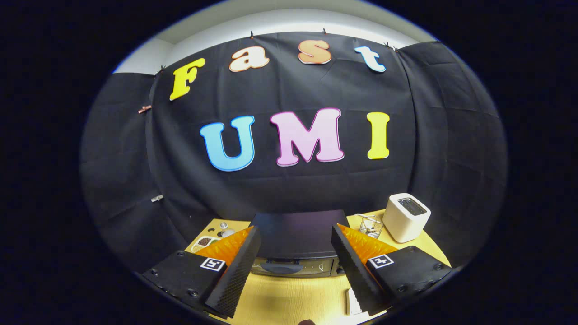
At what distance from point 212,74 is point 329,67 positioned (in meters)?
0.65

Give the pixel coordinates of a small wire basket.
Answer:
[371,225]

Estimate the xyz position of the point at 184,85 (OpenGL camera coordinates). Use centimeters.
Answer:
(-66.2, 57.9, -57.2)

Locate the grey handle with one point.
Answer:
[282, 267]

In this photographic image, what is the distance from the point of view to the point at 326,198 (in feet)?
2.60

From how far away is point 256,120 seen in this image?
67.6cm

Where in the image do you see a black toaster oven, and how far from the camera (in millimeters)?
(295, 234), 378 millimeters

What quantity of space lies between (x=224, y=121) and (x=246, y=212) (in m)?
0.60

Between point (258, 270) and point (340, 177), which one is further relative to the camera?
point (340, 177)

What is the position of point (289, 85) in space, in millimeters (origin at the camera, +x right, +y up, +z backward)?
(-17, 472, -626)

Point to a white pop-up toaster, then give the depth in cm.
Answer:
(406,216), 37.9 cm

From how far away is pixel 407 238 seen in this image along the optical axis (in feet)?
1.24

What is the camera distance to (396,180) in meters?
0.78

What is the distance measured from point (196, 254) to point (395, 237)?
0.65 m

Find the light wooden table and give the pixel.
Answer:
(289,293)

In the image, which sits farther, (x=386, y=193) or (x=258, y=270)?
(x=386, y=193)

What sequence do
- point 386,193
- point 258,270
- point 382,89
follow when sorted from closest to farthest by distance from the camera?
point 258,270
point 382,89
point 386,193

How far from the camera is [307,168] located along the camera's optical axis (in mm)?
750

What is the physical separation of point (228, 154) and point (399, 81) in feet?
3.87

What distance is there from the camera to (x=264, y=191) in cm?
78.1

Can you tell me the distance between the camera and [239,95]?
24.90 inches

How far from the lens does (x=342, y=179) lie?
76.7 centimetres
